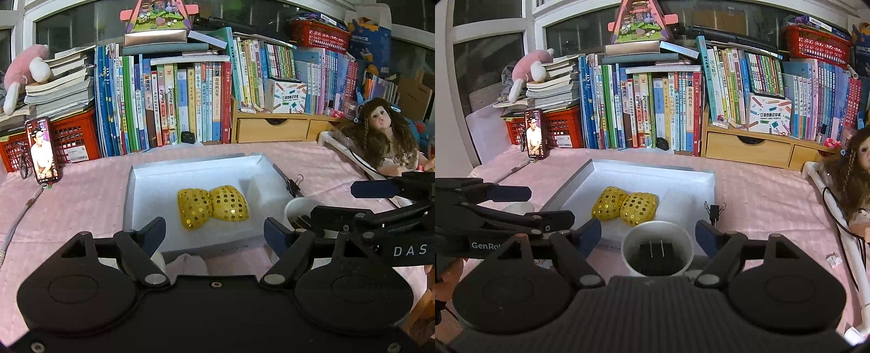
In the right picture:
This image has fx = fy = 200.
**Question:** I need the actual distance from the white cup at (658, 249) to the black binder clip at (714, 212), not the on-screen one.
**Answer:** approximately 13.4 centimeters

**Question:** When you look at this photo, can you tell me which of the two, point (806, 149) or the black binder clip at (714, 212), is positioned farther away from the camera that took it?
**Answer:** point (806, 149)

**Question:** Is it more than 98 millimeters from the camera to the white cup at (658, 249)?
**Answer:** yes

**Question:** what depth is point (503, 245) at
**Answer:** approximately 6.8 centimeters

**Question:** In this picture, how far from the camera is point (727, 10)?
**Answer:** approximately 51.0 centimeters

